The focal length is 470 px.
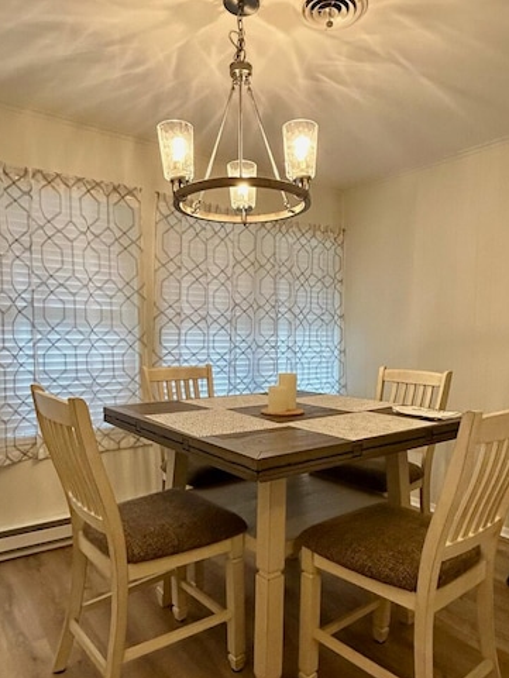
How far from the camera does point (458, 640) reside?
167cm

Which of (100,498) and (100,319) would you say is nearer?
(100,498)

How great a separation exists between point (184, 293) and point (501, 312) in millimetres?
1929

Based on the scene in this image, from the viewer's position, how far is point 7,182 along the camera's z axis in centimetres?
254

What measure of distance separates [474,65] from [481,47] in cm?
13

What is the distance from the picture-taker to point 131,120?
273 cm

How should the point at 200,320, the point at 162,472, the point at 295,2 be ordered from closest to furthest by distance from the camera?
1. the point at 295,2
2. the point at 162,472
3. the point at 200,320

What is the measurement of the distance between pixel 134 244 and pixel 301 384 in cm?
155

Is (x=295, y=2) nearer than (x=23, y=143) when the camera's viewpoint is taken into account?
Yes

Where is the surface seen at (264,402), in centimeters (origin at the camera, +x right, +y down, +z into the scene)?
(5, 32, 226)

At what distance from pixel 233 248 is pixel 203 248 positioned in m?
0.22

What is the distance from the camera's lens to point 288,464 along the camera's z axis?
127 centimetres

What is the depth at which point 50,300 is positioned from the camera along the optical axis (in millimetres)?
2630

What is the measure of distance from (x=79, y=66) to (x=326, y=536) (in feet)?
7.11

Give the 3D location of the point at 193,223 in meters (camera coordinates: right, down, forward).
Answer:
(-0.37, -0.69, 3.07)

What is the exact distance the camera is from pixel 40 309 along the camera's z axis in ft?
8.54

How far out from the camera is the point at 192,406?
2100mm

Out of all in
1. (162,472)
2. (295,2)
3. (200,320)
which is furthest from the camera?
(200,320)

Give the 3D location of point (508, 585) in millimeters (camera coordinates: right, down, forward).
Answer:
(1208, 1182, 2095)

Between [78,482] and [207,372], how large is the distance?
1.23 metres

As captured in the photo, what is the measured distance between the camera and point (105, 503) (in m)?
1.27

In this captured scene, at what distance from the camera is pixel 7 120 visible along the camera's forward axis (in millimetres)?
2590
